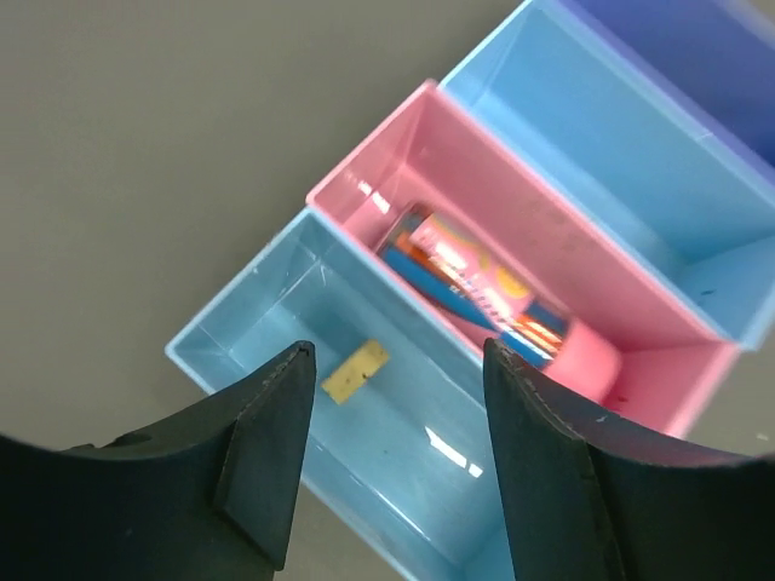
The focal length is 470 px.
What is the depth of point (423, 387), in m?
0.239
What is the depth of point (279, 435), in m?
0.108
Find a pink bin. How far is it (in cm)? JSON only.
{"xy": [429, 154], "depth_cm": 23.6}
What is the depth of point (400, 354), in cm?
24.1
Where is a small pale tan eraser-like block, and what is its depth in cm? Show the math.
Pixel: (369, 357)
Opposite edges: (330, 395), (382, 346)
Apparent size = √((382 − 330)² + (395 − 346)²) = 71 px
Actual size ≈ 3.2 cm
Depth = focal length × actual size / apparent size = 470 × 3.2 / 71 = 21.2 cm
